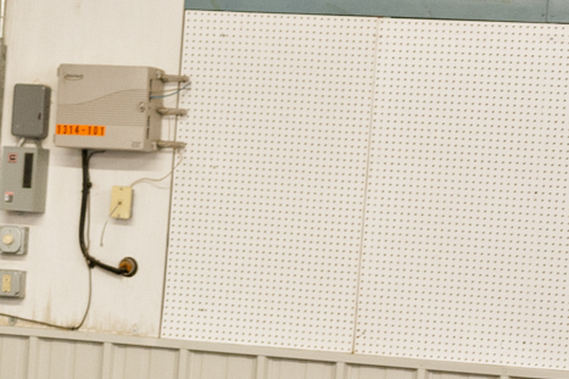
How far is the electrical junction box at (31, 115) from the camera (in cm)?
2002.5
